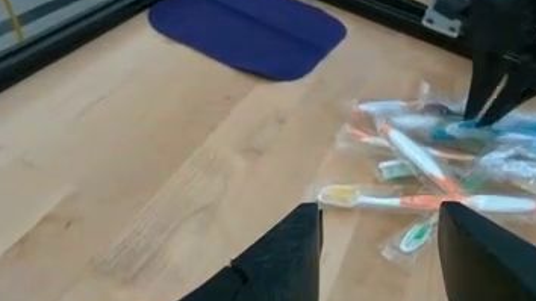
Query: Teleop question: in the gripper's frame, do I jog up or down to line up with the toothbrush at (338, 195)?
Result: Down.
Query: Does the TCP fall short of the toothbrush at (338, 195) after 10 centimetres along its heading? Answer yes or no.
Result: Yes.
